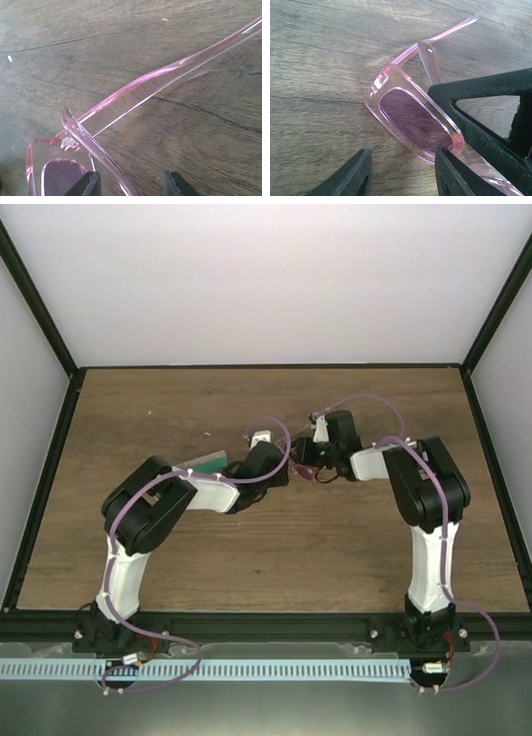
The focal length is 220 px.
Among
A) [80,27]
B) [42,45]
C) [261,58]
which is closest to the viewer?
[261,58]

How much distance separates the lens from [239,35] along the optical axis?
9.5 centimetres

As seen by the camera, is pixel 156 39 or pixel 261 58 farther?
pixel 156 39

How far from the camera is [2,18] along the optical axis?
11.85 inches

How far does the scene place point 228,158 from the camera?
8.6cm

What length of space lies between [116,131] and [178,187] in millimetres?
58

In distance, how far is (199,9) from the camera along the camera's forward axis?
0.11m

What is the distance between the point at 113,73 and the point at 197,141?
68mm

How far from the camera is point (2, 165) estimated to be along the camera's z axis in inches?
8.08

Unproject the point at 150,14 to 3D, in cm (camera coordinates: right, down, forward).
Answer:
(1.2, -5.0, 13.1)

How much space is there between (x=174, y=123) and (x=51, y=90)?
11.7 centimetres

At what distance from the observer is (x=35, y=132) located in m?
0.18

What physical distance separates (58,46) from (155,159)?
0.440ft

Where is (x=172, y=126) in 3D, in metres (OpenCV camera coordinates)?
(0.020, 0.014, 0.105)

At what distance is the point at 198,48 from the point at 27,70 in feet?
0.58

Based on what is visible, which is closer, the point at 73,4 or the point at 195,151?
the point at 195,151

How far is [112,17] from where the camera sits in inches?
5.98

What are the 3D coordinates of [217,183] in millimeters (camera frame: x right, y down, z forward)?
(35, 34, 86)

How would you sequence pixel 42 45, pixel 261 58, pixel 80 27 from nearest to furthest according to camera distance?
pixel 261 58 < pixel 80 27 < pixel 42 45

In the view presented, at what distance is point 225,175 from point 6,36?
29.6 centimetres

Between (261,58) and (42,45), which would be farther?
(42,45)

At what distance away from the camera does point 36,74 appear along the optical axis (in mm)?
202

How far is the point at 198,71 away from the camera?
103 millimetres
